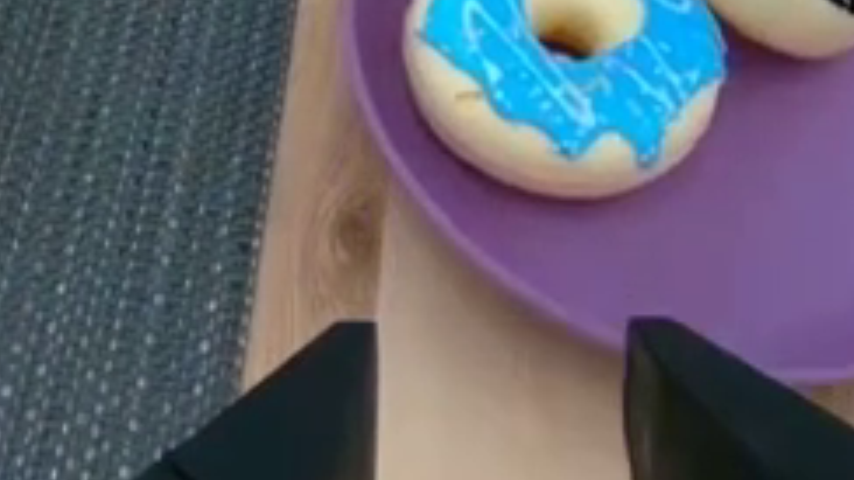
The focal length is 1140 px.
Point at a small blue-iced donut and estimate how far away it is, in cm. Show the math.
Position in the image: (565, 47)
Opposite edges: (407, 59), (722, 59)
Span in the image = 722 - 407 = 315 px
Real span ≈ 8.0 cm
Depth = focal length * real span / span in the image = 1140 * 8.0 / 315 = 29.0 cm
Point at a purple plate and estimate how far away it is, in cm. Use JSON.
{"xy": [838, 240], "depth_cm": 29.6}
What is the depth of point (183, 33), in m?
0.312
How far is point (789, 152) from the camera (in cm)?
31.1
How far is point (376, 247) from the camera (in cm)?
28.4
